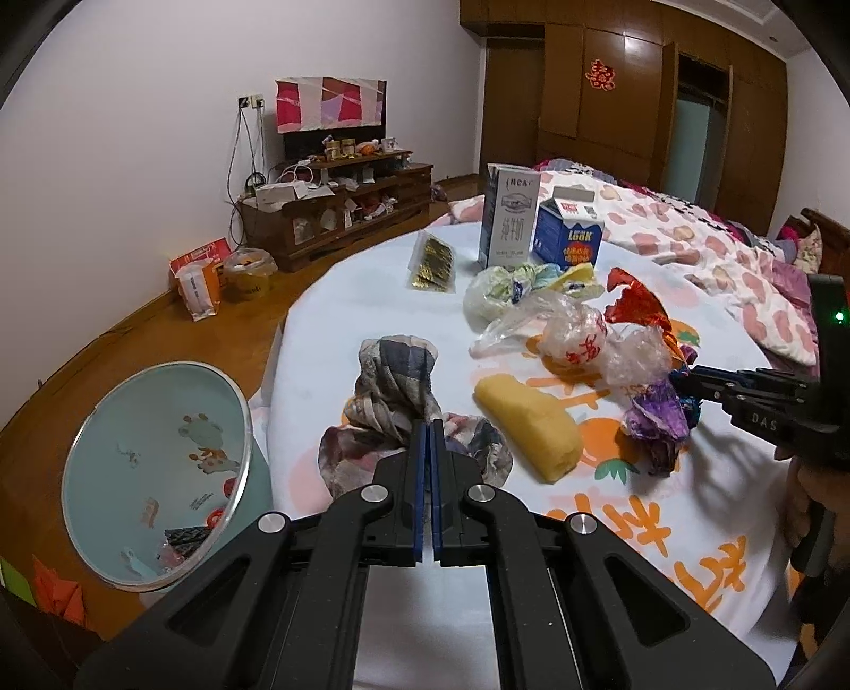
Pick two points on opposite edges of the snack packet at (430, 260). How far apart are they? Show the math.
True span ≈ 5.3 cm
Opposite edges: (410, 259), (455, 263)
Span in the image = sqrt((455 - 410)^2 + (263 - 259)^2) = 45 px
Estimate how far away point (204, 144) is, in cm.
123.6
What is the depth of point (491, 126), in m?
3.46
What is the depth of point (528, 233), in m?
0.37
